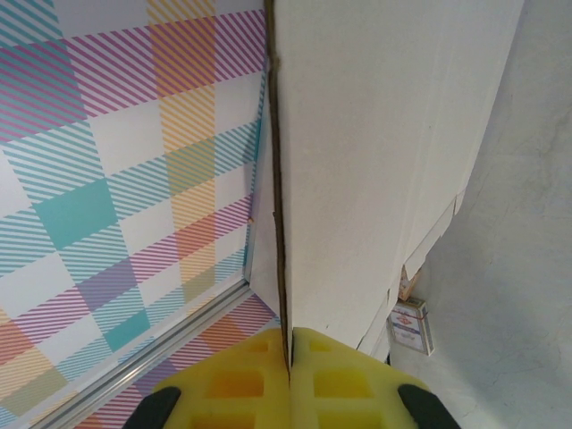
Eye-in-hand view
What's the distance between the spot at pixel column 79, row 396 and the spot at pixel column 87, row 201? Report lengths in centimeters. ~50.4 centimeters
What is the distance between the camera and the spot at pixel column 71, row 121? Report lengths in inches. 15.1 inches.
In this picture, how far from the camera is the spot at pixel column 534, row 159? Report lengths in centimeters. 32.0 centimeters or so.
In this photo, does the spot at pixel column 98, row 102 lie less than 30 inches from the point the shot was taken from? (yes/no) yes
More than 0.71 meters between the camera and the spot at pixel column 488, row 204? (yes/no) no
